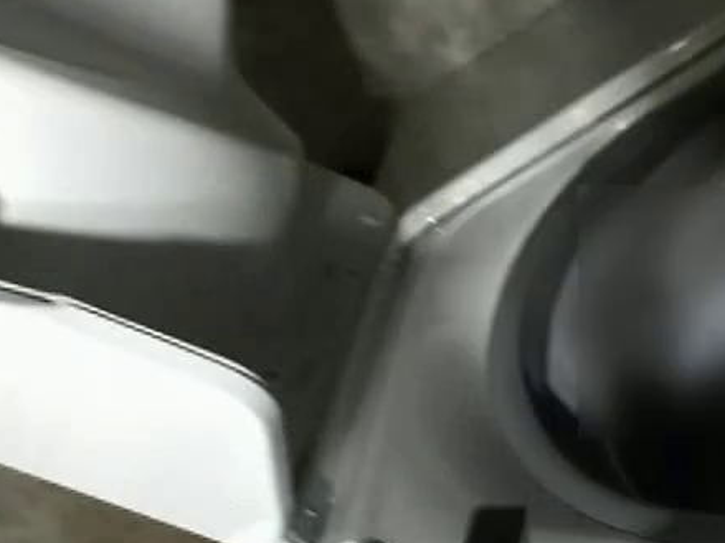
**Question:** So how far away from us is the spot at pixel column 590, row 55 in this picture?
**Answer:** About 1027 mm

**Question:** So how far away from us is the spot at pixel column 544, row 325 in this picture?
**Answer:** About 860 mm

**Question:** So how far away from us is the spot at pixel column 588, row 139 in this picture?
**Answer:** About 929 mm

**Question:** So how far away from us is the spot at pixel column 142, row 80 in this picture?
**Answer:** About 626 mm

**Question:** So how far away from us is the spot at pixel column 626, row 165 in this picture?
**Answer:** About 914 mm

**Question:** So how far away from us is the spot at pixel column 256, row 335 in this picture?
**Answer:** About 680 mm

